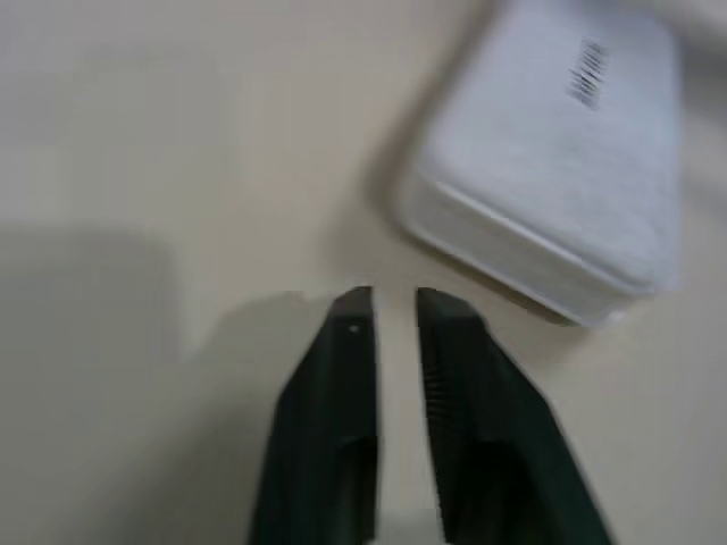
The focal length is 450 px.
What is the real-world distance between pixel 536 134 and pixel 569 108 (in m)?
0.02

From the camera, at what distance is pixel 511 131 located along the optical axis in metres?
0.12

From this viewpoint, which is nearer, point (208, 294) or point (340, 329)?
point (340, 329)

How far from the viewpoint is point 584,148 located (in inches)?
4.89

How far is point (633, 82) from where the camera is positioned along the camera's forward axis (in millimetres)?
147

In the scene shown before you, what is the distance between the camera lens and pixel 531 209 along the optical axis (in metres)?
0.11

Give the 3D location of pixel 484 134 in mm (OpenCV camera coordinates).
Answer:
(32, -37, 117)

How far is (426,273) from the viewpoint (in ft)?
0.43

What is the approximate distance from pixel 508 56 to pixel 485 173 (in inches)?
2.05

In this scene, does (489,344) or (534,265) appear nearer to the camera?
(489,344)

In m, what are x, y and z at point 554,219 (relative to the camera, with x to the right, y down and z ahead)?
(0.048, -0.014, 0.111)

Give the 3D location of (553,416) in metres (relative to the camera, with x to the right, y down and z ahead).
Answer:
(0.029, 0.021, 0.067)

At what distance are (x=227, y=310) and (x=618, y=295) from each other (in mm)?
101

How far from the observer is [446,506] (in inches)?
2.74

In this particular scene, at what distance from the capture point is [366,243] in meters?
0.13

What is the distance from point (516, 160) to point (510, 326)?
0.152ft

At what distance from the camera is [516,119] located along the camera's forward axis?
0.402 feet

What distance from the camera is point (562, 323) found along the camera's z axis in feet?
0.44

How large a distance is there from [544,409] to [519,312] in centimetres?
6.8

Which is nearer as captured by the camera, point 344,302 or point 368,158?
point 344,302
